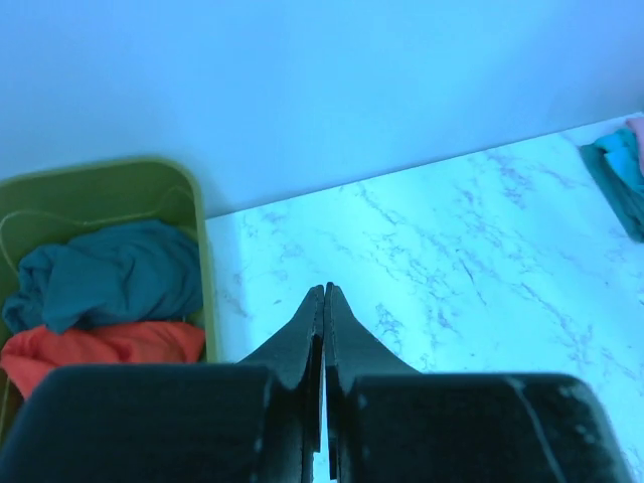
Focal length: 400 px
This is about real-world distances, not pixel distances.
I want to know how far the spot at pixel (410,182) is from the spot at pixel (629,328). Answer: 40.1 cm
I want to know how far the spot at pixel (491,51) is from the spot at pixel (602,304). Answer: 41.1 cm
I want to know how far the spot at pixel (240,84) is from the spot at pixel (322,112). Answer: 12.3 cm
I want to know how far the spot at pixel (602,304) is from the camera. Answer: 59.8 cm
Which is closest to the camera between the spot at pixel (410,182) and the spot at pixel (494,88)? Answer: the spot at pixel (494,88)
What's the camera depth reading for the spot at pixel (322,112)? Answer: 53.4 cm
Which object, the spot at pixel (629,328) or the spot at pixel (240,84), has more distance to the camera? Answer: the spot at pixel (629,328)
